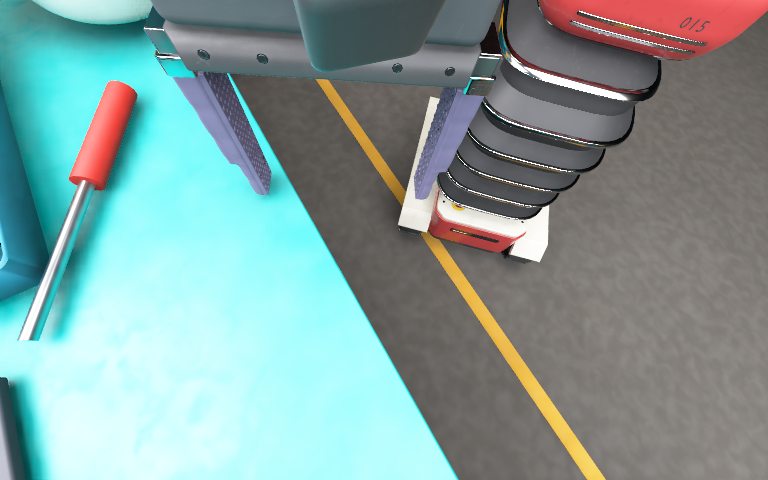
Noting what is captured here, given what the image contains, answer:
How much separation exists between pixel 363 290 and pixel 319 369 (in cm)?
83.2

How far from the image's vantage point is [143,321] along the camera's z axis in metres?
0.217

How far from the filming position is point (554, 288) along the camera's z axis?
110.7 centimetres

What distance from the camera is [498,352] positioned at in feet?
3.299

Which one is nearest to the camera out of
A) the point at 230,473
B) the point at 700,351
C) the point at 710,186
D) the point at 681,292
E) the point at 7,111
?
the point at 230,473

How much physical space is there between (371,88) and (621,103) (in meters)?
1.071

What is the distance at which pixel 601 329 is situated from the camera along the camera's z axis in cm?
106.5

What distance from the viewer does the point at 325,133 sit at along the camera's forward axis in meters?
1.274

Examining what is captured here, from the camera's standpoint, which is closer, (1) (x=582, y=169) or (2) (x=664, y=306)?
(1) (x=582, y=169)

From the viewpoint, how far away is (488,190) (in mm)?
818

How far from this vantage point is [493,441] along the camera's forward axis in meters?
0.909

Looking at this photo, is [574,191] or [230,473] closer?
[230,473]

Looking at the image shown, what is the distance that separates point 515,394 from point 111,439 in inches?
41.13

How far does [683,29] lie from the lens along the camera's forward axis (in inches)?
18.23

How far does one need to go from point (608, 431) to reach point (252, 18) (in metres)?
1.324

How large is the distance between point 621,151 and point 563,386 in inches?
43.37

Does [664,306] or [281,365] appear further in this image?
[664,306]

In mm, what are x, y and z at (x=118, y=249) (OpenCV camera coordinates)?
(-208, 7, 234)

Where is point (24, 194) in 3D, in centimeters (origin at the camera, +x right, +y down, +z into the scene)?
(-28.0, -3.5, 23.2)

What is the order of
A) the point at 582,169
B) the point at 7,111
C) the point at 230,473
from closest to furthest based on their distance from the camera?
the point at 230,473, the point at 7,111, the point at 582,169

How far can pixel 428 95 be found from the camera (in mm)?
1406

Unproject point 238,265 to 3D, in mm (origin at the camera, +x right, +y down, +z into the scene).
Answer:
(-116, 20, 238)

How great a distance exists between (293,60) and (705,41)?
0.691 m
